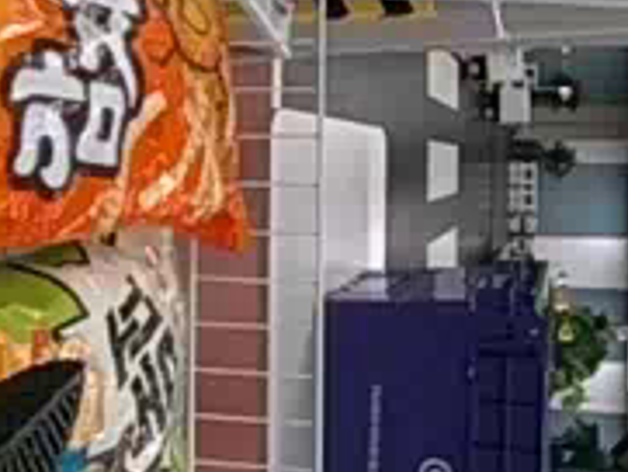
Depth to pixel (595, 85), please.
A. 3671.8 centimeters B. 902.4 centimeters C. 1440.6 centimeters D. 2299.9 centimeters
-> B. 902.4 centimeters
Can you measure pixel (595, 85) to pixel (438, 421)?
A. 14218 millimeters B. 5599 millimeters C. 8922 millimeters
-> C. 8922 millimeters
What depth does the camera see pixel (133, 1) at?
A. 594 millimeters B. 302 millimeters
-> B. 302 millimeters
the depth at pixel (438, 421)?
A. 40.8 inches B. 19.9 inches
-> A. 40.8 inches
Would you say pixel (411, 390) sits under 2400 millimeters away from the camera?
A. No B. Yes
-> B. Yes
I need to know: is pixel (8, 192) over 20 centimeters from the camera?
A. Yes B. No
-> A. Yes
